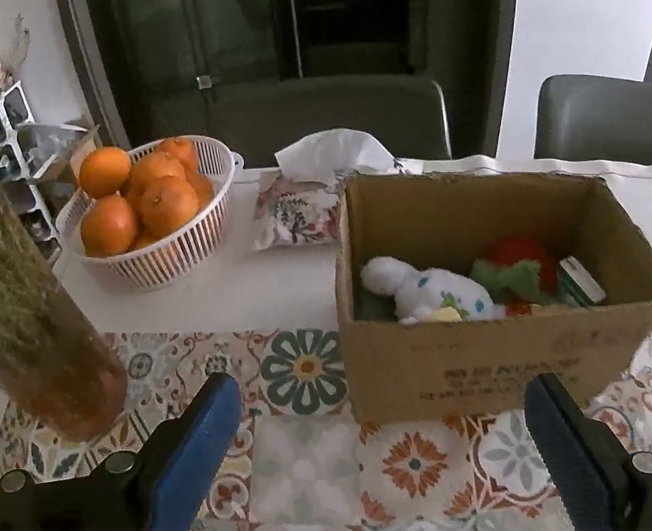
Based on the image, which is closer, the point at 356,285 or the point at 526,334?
the point at 526,334

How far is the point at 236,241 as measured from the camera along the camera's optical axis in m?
0.532

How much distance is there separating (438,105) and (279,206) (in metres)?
0.295

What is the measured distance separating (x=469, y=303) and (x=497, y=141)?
4.481 ft

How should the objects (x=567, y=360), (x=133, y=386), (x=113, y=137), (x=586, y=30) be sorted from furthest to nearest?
(x=113, y=137)
(x=586, y=30)
(x=133, y=386)
(x=567, y=360)

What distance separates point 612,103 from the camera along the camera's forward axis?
0.589m

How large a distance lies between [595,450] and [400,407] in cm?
25.7

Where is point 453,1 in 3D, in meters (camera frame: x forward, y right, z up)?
(1.281, 0.442, 0.990)

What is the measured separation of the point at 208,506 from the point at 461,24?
5.404 ft

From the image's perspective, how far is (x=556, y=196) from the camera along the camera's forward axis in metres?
0.327

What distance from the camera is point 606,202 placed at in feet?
0.994

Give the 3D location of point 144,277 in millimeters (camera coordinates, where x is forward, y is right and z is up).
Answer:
(469, -219, -13)

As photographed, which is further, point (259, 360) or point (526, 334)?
point (259, 360)

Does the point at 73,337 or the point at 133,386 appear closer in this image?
the point at 73,337

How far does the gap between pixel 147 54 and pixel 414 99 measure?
1290 mm

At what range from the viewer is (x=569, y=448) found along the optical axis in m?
0.077

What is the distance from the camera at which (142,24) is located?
1.284m

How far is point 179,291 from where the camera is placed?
0.485 meters

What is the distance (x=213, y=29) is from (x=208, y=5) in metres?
0.099

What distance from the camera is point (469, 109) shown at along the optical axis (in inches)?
62.54

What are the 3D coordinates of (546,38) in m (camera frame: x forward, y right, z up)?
(1.138, 0.730, 0.791)

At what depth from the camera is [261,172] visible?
2.082 feet

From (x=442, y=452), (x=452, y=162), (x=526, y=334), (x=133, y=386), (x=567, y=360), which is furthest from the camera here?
(x=452, y=162)
